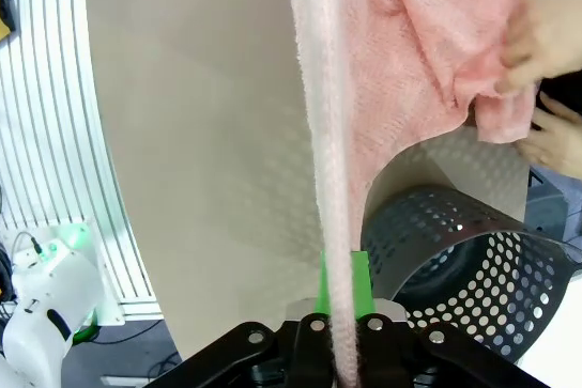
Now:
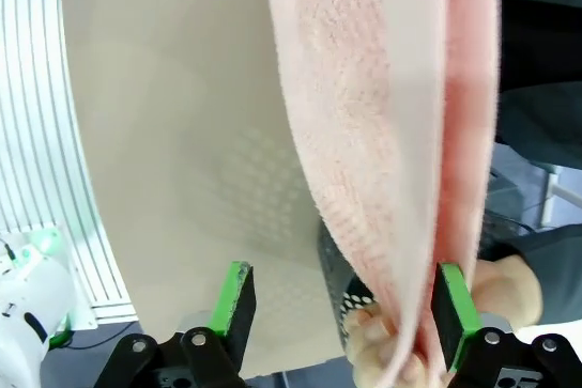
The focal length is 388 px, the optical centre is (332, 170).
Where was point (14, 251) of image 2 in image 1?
[41, 245]
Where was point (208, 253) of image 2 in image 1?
[239, 259]
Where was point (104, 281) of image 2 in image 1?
[133, 278]
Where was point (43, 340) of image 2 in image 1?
[66, 337]
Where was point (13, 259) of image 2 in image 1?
[39, 252]
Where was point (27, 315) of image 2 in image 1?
[50, 312]
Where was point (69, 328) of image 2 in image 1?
[95, 323]
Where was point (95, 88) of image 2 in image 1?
[123, 83]
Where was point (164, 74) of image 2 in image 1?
[196, 70]
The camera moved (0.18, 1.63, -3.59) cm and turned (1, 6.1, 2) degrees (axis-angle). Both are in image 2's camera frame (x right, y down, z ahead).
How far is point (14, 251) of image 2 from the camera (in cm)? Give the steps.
Match in image 1: (41, 245)
Lens distortion: too large to triangulate
Estimated depth: about 55.7 cm
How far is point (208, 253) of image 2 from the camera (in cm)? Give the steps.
Match in image 1: (239, 259)
Lens distortion: too large to triangulate
Estimated depth: about 54.5 cm
